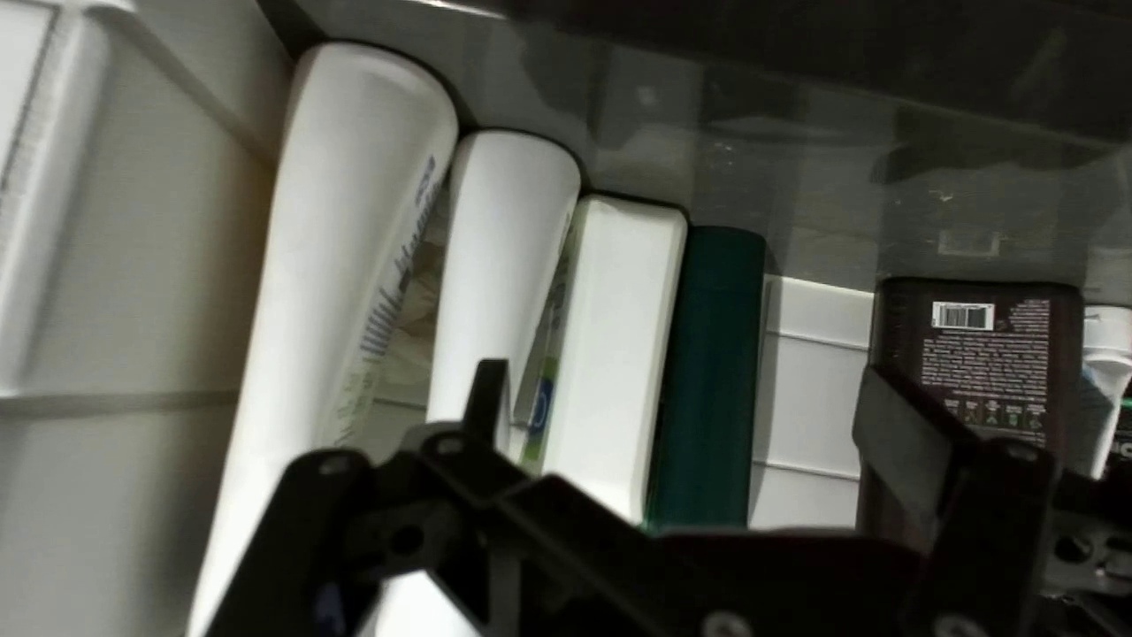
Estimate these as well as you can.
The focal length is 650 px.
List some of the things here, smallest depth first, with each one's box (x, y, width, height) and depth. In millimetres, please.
1. white plastic bin: [0, 0, 290, 637]; 137 mm
2. white tube: [187, 43, 271, 594]; 176 mm
3. white tube: [377, 131, 203, 506]; 222 mm
4. white bottle: [543, 196, 144, 327]; 265 mm
5. dark green bottle: [646, 226, 120, 306]; 276 mm
6. dark brown bottle: [858, 279, 225, 270]; 294 mm

